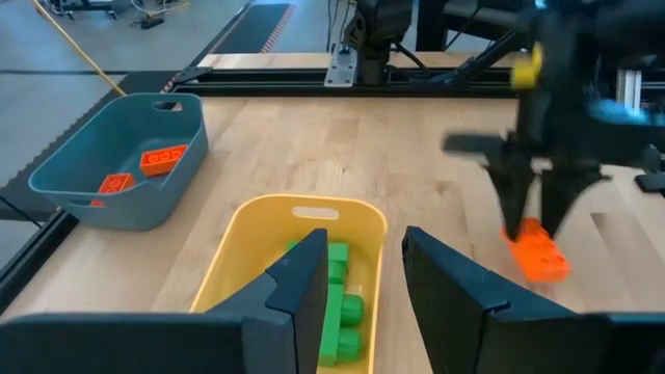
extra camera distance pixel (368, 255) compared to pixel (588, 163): 8.3 cm.
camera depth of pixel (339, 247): 34.0 cm.
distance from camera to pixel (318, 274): 8.3 cm.
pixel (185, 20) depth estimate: 332.5 cm.
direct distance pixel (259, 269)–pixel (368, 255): 11.6 cm.
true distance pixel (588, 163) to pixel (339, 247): 22.4 cm.
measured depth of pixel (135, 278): 37.1 cm.
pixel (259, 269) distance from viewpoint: 35.6 cm.
